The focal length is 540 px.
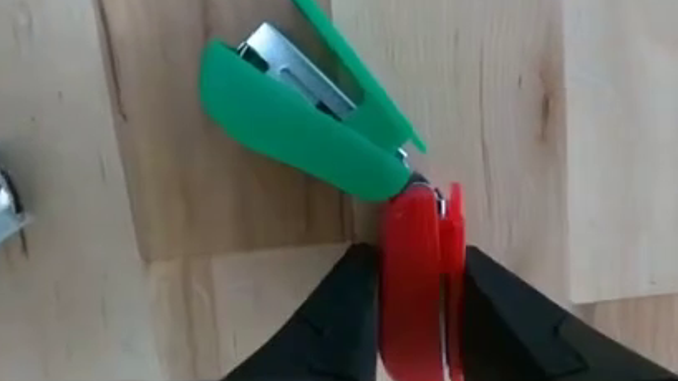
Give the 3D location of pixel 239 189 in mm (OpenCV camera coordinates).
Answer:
(-17, 0, 96)

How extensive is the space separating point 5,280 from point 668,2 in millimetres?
128

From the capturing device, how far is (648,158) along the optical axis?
3.75 inches

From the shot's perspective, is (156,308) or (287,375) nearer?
(287,375)

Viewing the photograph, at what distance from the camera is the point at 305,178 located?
9.6 centimetres

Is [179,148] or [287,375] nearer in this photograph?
[287,375]

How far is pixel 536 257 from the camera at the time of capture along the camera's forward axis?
100 mm

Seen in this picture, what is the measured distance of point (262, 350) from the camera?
6.6cm

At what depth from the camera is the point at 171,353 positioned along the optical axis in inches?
4.09

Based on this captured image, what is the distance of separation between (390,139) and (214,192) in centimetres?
3.3

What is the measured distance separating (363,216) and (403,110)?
0.020 metres

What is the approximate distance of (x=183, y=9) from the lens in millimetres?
89

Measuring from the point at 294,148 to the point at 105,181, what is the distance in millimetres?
37

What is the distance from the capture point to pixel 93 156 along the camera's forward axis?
0.095 metres

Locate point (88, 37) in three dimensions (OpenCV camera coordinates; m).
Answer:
(-0.041, -0.025, 0.090)

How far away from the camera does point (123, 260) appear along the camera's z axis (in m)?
0.099

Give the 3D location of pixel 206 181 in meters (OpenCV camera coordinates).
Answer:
(-0.023, -0.002, 0.096)

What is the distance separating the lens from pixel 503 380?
0.233 feet

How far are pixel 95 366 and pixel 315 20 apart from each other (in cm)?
7.6
